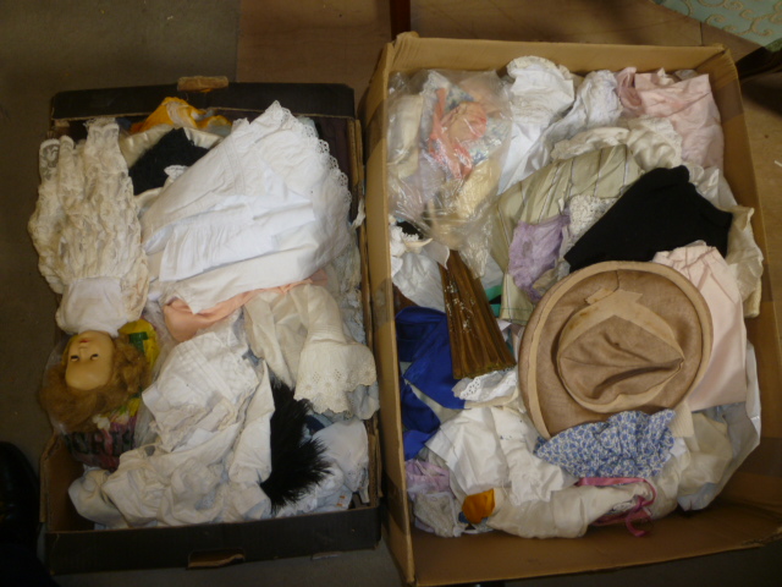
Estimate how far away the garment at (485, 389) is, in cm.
91.5
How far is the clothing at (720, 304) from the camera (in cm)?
96.4
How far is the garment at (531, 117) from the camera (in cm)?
97.8
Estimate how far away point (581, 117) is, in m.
0.966
